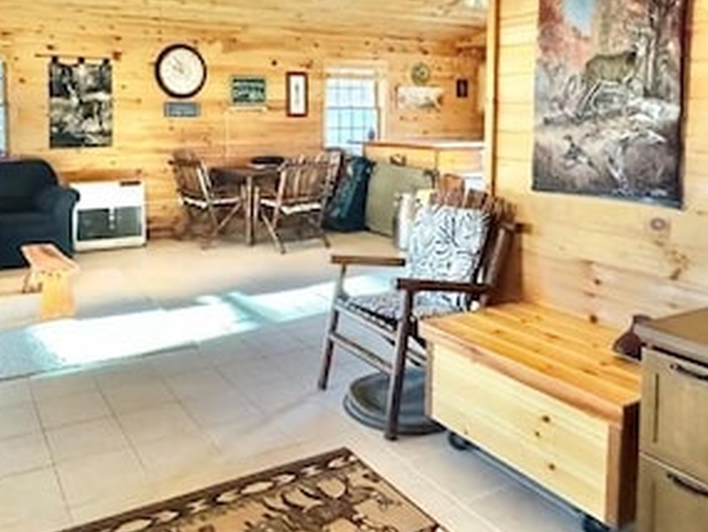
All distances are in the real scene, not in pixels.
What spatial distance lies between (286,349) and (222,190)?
10.1 feet

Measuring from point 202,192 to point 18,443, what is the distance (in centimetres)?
369

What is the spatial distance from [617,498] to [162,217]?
534 centimetres

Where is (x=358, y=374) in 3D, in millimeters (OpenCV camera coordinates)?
(-3, 493, 3320)

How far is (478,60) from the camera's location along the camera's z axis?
837 centimetres

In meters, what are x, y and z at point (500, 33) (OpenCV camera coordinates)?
(0.63, -1.03, 2.76)

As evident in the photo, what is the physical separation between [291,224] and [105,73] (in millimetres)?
2404

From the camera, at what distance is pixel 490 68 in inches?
112

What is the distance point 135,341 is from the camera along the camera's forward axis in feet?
11.8

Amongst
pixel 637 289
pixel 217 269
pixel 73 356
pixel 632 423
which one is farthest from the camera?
pixel 217 269

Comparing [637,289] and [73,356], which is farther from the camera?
[73,356]

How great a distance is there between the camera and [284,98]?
275 inches

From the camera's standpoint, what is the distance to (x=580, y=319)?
265 cm

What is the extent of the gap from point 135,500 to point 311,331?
1.73 metres

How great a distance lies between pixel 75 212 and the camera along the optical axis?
5684 mm

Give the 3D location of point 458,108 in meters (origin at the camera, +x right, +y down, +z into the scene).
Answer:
(1.33, -2.14, 8.43)

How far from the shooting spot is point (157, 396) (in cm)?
297

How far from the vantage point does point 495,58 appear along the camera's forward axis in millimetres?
2813

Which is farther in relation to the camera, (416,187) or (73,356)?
(416,187)

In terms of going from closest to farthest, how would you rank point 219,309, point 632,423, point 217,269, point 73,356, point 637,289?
point 632,423, point 637,289, point 73,356, point 219,309, point 217,269

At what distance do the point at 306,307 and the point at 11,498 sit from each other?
2343mm

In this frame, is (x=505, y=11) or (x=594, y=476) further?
(x=505, y=11)

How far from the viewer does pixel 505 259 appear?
287cm
